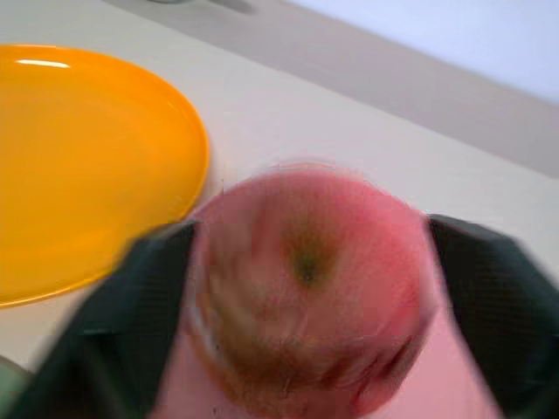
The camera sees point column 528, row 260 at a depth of 0.07 meters.
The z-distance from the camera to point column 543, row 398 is 0.06 meters.
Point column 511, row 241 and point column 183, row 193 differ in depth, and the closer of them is point column 511, row 241.
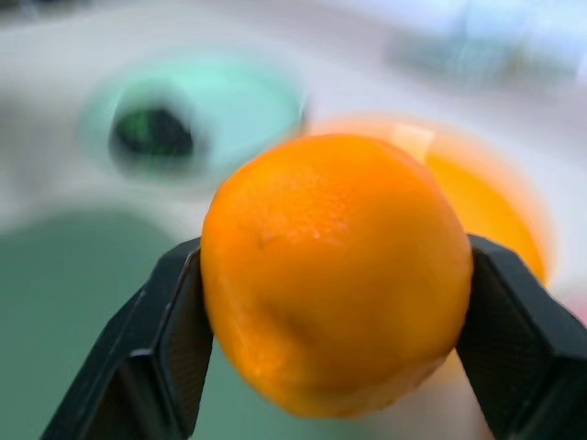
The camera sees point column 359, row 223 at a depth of 0.07 meters.
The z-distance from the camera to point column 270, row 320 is 0.07 meters.
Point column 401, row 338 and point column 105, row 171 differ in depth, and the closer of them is point column 401, row 338.
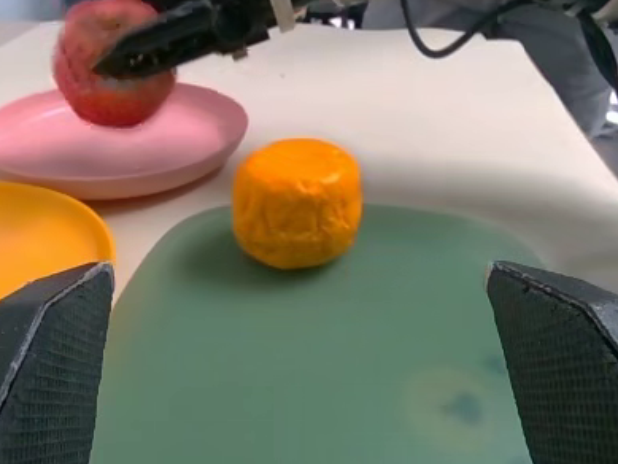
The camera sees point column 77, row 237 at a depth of 0.34 meters.
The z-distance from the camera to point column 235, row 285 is 0.32 meters.
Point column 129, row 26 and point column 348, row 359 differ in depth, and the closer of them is point column 348, row 359.
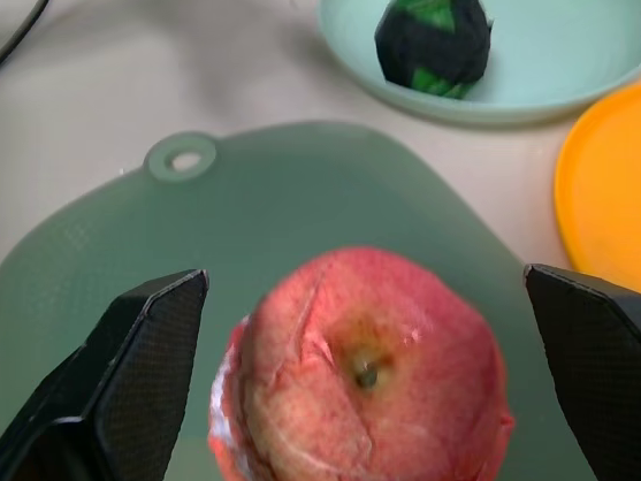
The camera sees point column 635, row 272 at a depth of 0.19 meters.
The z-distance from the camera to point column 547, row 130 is 0.25 meters.
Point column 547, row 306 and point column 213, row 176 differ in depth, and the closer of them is point column 547, row 306.
